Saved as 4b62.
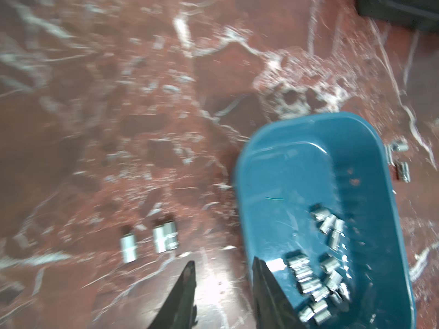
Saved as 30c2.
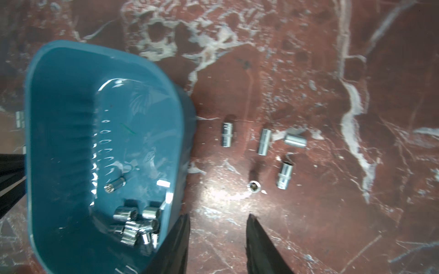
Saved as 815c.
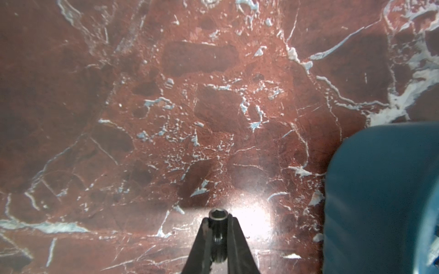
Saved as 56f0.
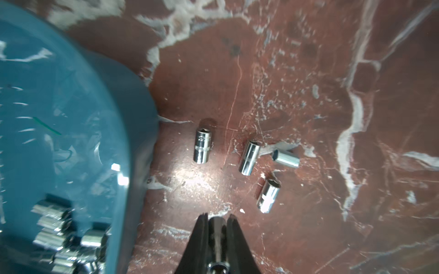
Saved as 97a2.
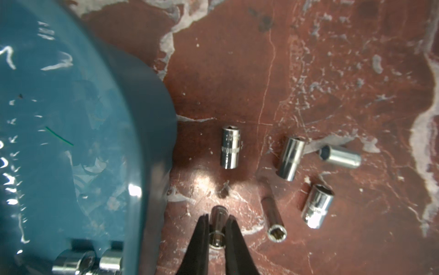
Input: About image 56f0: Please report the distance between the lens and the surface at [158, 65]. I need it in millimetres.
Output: approximately 116 millimeters
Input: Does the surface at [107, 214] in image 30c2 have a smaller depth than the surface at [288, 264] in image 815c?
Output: no
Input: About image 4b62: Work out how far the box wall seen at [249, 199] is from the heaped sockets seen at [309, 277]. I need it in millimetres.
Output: approximately 115 millimeters
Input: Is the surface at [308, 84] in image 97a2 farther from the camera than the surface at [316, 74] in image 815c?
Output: no
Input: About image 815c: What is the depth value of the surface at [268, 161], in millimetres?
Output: approximately 118 millimeters
